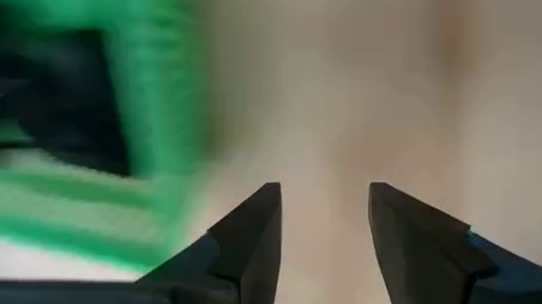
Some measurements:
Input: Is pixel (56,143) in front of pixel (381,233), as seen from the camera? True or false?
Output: false
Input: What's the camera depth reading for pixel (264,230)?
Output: 3.0 inches
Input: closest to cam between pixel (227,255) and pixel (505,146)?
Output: pixel (227,255)
